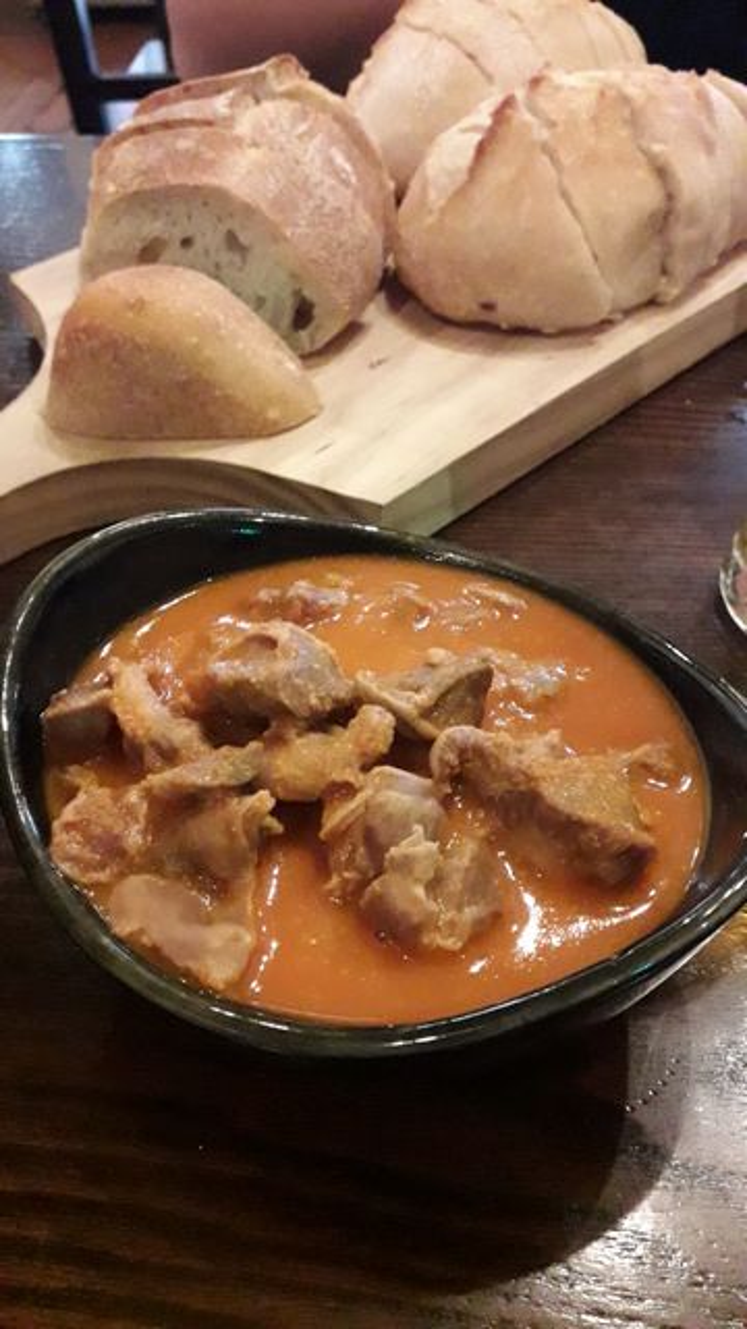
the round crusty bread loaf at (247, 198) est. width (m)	0.101
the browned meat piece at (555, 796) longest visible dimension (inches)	2.1
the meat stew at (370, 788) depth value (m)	0.400
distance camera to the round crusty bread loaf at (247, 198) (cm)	60.1
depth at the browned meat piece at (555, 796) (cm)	39.8
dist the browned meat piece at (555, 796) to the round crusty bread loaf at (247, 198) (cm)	28.2
